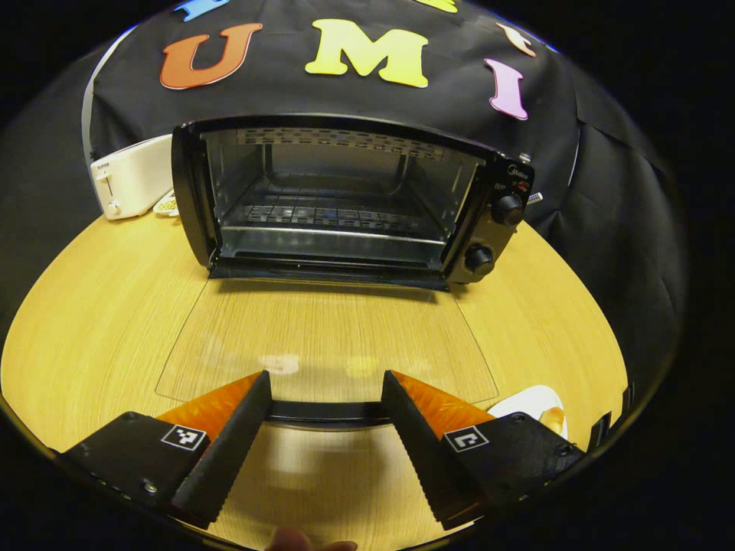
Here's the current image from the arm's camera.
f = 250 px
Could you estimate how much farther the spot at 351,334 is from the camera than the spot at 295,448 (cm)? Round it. roughly 8 cm
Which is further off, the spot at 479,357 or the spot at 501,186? the spot at 479,357
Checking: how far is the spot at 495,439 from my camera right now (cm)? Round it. roughly 6 cm
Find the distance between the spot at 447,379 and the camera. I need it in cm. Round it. roughly 18 cm
